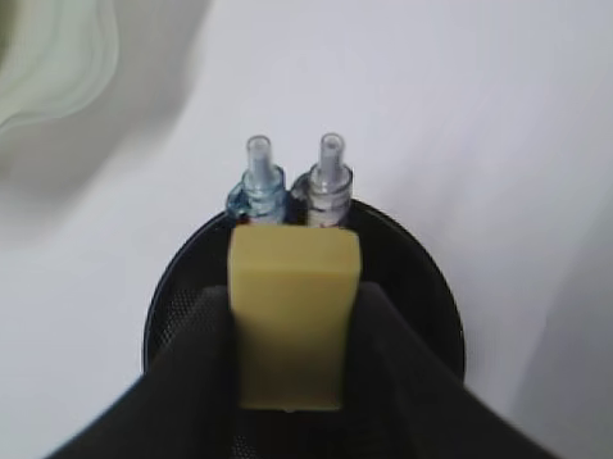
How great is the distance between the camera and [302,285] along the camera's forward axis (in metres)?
0.107

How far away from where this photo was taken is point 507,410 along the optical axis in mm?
234

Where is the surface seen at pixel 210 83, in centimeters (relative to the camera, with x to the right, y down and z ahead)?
(-4.1, -6.2, 26.6)

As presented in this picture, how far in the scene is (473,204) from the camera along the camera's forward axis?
243mm

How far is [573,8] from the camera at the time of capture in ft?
0.850

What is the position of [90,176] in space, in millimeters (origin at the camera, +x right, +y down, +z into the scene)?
(-91, -23, 266)

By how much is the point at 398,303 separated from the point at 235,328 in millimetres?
69

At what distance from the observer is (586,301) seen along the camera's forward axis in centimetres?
23.3

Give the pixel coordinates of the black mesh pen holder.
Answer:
(176, 307)

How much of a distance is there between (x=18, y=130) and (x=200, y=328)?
0.688 ft

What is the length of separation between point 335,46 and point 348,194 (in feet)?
0.435

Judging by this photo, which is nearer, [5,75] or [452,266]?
[452,266]

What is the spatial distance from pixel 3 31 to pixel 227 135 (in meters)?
0.132

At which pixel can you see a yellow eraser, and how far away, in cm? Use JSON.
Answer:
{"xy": [291, 259], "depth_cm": 10.6}

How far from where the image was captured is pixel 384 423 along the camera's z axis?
0.280 ft

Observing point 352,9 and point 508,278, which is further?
point 352,9

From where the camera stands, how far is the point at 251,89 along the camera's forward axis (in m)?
0.267

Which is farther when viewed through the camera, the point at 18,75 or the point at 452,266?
the point at 18,75

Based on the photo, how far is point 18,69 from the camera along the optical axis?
0.974 feet
